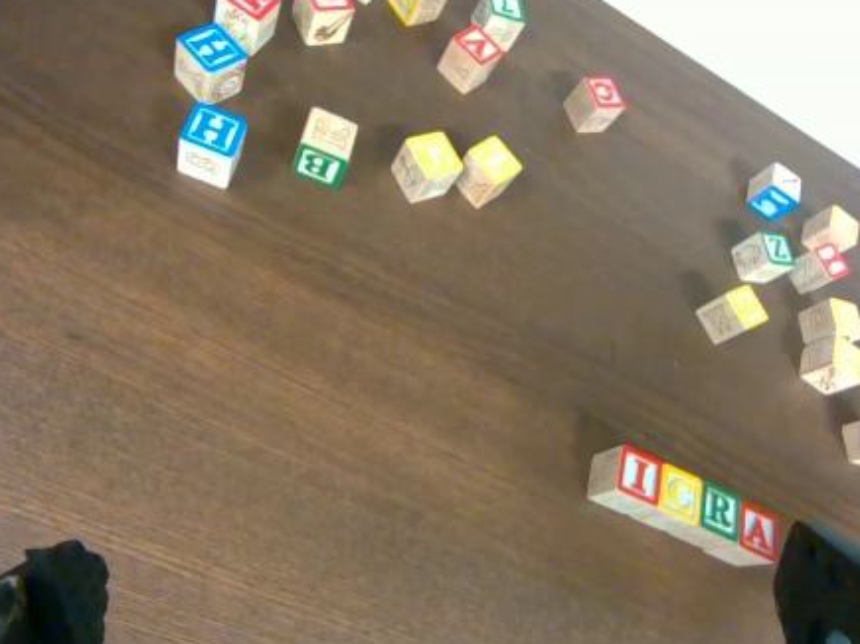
Operator: width of the cube seen at 594,105? Roughly is fine.
Robot: 4 cm
Operator: I'd like the distance from the camera to the cube seen at 594,105. Roughly is fine.
Robot: 50 cm
